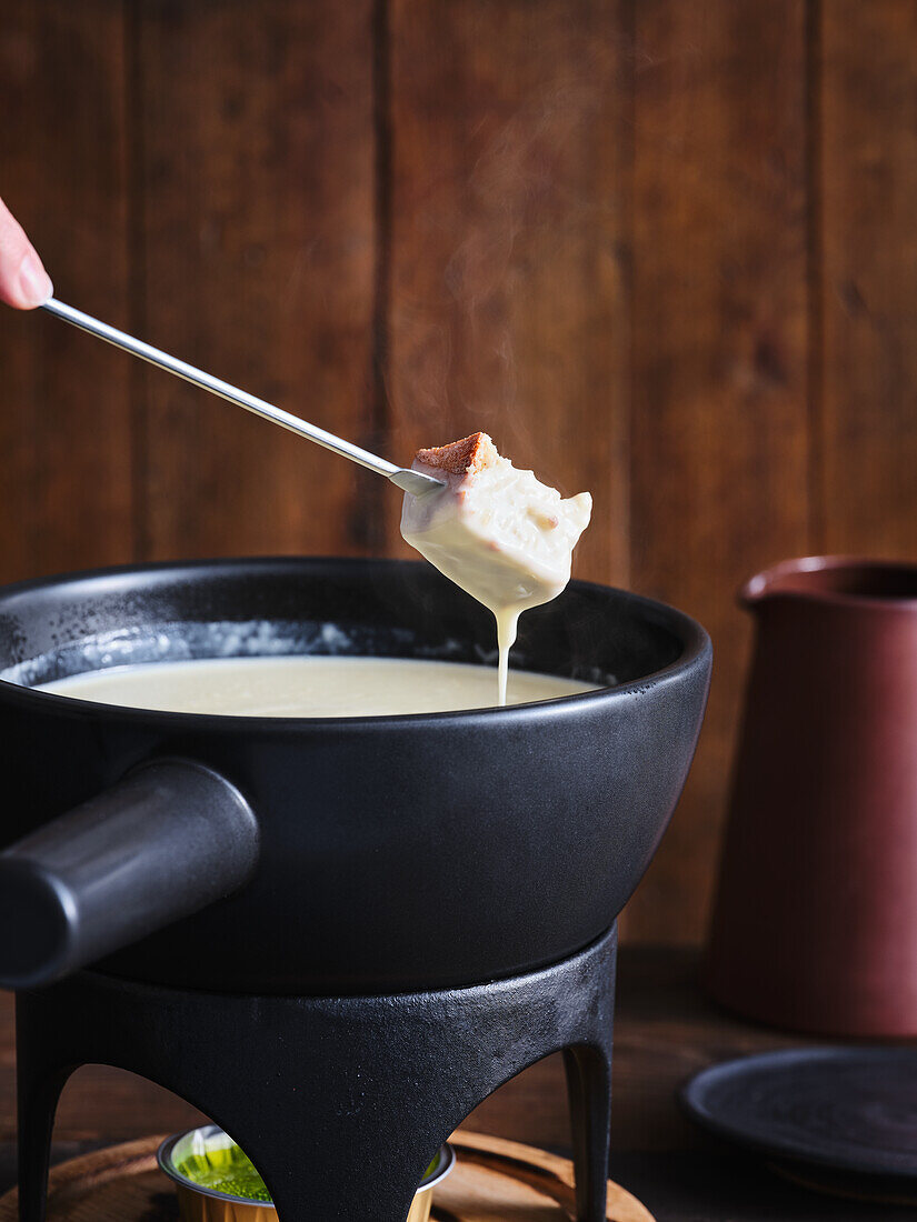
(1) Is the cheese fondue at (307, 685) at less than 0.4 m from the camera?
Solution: No
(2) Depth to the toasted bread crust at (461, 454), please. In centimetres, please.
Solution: 69.6 cm
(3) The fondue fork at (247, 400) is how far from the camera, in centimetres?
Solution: 68.5 cm
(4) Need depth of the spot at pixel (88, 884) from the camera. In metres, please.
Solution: 0.546 m
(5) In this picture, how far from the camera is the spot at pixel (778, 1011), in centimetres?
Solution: 89.5 cm
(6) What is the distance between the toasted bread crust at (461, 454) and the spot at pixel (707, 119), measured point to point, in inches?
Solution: 16.5 in
